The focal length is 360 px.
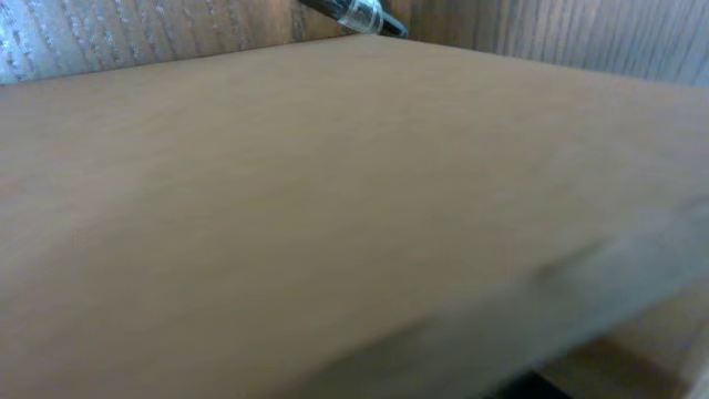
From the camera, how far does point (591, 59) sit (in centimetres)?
14.7

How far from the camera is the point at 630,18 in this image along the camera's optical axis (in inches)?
5.73

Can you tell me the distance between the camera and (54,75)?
0.083 m

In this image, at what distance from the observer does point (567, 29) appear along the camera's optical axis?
13.5cm

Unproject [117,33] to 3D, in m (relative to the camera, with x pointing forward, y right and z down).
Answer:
(0.084, -0.057, -0.039)

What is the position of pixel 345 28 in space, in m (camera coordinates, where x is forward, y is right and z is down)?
(0.104, -0.004, -0.050)

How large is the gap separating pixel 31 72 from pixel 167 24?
32mm

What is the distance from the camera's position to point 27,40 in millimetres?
79

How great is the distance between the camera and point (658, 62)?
0.542 feet

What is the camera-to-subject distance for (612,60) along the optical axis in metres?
0.152

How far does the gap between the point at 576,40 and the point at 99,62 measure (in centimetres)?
16.0

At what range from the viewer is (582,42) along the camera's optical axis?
0.463 feet

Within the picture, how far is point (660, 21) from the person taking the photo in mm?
153

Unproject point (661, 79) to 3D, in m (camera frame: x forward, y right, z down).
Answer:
(0.171, 0.146, -0.058)

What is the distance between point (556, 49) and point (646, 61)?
5.9 cm

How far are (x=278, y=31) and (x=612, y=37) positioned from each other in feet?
0.449
